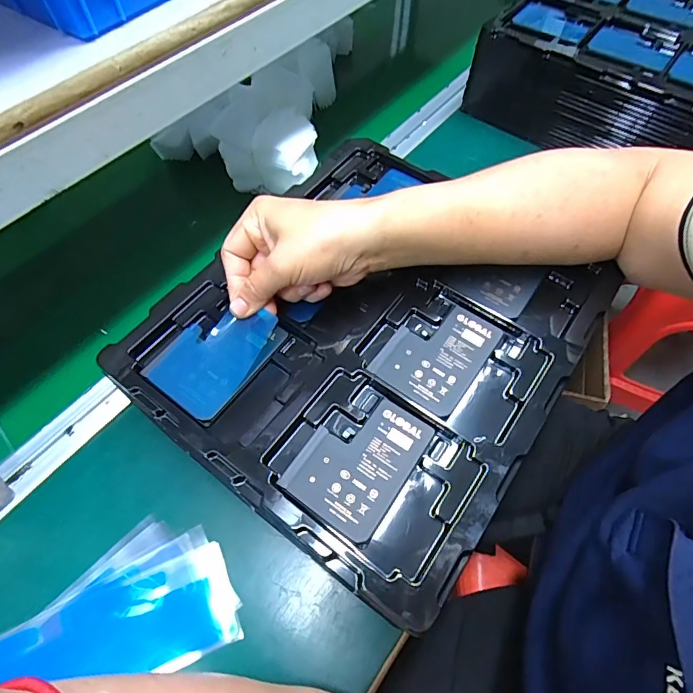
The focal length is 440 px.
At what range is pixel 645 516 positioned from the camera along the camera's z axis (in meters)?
0.259

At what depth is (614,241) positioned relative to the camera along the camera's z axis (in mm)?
328

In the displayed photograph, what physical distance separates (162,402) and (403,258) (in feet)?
0.643

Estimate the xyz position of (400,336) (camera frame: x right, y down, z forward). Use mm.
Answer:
(41, -8, 337)

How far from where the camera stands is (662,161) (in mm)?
316

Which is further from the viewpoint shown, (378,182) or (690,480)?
(378,182)

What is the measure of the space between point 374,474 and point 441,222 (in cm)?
17.2

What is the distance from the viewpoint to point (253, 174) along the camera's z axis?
527mm

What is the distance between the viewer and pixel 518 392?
1.017ft

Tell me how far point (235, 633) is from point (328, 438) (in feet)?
0.524

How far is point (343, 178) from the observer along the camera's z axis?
1.381 ft

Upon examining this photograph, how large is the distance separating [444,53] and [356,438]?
113.8 centimetres

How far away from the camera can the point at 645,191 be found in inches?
12.22

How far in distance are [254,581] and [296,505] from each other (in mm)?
111

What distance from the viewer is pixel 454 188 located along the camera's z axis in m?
0.314

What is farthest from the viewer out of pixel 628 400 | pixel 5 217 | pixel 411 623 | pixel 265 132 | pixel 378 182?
pixel 628 400

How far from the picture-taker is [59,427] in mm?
403

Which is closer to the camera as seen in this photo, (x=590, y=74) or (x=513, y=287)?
(x=513, y=287)

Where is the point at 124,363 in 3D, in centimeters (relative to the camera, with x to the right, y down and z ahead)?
(-15.8, 1.2, 31.6)

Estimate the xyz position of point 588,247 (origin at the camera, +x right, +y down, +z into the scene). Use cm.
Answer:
(17.9, -7.4, 32.9)

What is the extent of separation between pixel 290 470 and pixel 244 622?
13.1cm

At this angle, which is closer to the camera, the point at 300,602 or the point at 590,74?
the point at 300,602

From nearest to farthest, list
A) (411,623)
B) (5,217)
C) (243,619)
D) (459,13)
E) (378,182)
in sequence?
1. (411,623)
2. (5,217)
3. (243,619)
4. (378,182)
5. (459,13)
